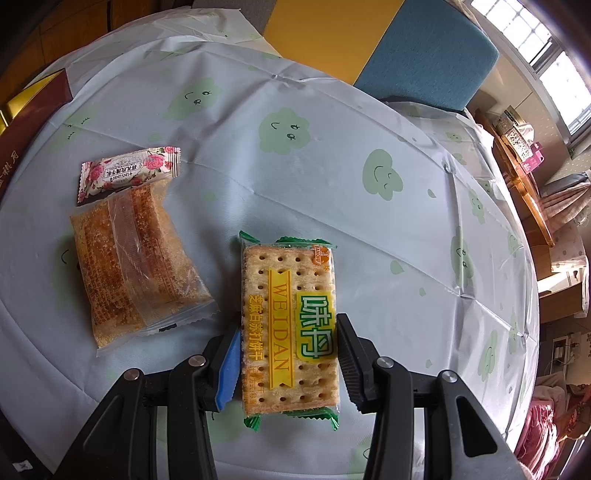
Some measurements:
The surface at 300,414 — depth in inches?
3.6 in
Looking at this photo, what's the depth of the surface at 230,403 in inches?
4.0 in
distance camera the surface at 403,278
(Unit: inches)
6.3 in
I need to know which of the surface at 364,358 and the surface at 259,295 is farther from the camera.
the surface at 259,295
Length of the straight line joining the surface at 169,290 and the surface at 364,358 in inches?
3.7 in
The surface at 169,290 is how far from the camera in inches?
3.9 in
